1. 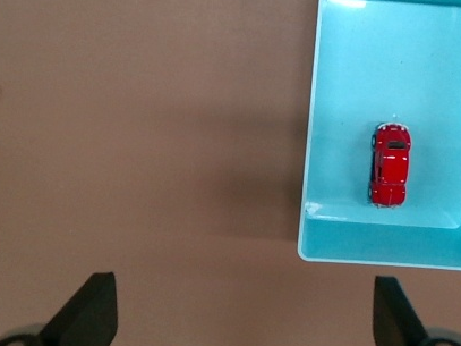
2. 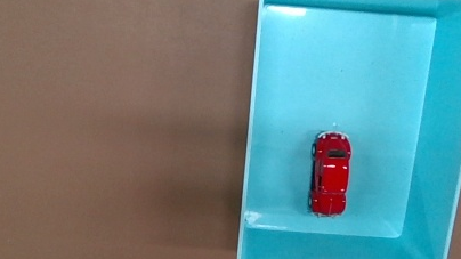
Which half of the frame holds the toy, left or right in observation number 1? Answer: right
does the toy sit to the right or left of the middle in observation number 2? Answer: right
